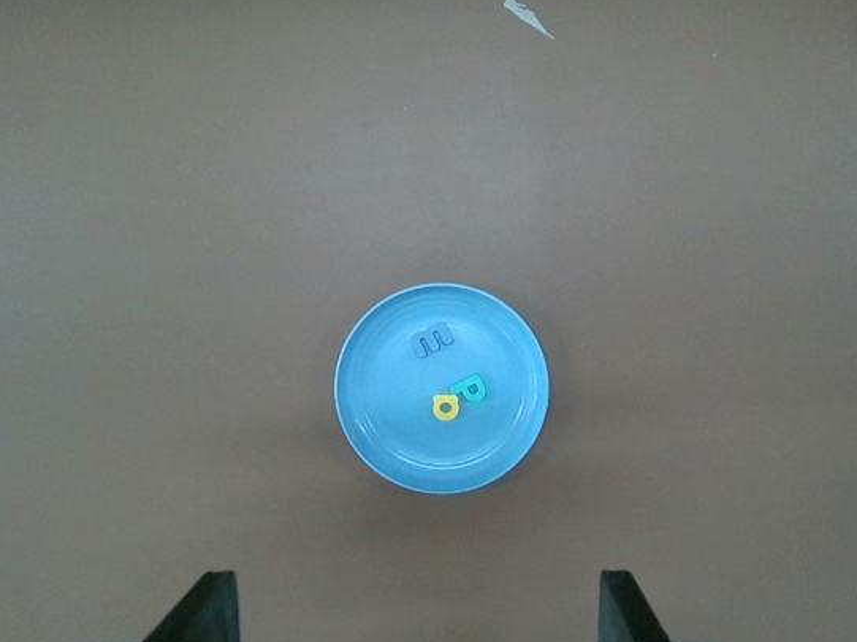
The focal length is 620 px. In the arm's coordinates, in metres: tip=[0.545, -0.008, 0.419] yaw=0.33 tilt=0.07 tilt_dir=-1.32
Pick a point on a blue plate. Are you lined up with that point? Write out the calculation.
Blue plate: pixel (442, 378)
Going straight down, the gripper lands at: (451, 349)
Error right in the picture: about -0.009 m
Error up in the picture: about -0.027 m
Picture right, in the arm's axes = (cos(yaw), sin(yaw)) = (cos(0.33), sin(0.33)) = (0.946, 0.324)
Picture up, in the arm's axes = (-sin(yaw), cos(yaw)) = (-0.324, 0.946)
Move = error right * picture right + error up * picture up = -0.009 * (0.946, 0.324) + (-0.027) * (-0.324, 0.946) = (0.000, -0.028) m
New position = tip + move = (0.545, -0.008) + (0.000, -0.028) = (0.545, -0.036) m
Distance to move = sqrt(0.000^2 + (-0.028)^2) = 0.028 m
Lined up (within 0.02 m)? 0.028 >= 0.02, so no
